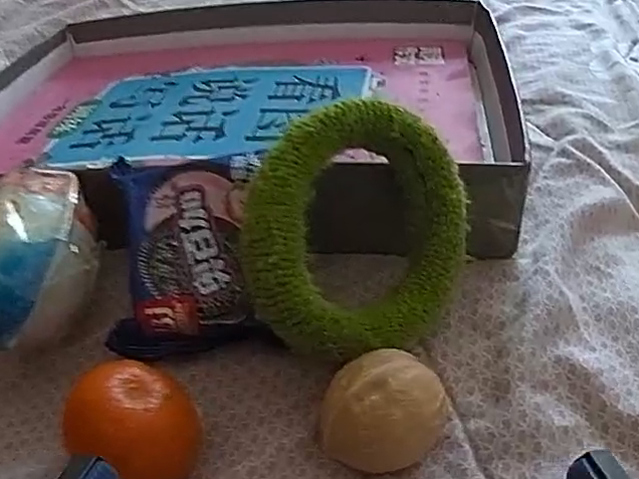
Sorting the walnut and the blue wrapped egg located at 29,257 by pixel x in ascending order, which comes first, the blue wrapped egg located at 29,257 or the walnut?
the blue wrapped egg

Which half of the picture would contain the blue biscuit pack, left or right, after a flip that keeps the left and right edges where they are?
left

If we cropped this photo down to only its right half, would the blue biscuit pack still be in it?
no

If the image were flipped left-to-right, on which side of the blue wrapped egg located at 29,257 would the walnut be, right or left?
left

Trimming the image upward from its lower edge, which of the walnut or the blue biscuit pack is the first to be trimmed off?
the walnut

